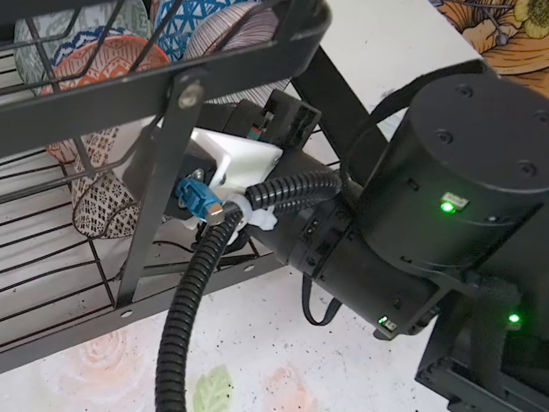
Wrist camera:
Prompt: Camera-to-spot at pixel x=289, y=361 range? Answer in a sentence.
Response: I'd say 36.2 cm.

Prompt: Camera-to-spot at pixel x=438, y=114 range? Answer in a sentence.
Response: I'd say 19.2 cm.

Prompt: Camera-to-spot at pixel x=153, y=230 range? Answer in a sentence.
Response: I'd say 19.3 cm.

Prompt: Camera-to-spot at pixel x=118, y=234 range? Answer in a sentence.
Response: I'd say 33.6 cm.

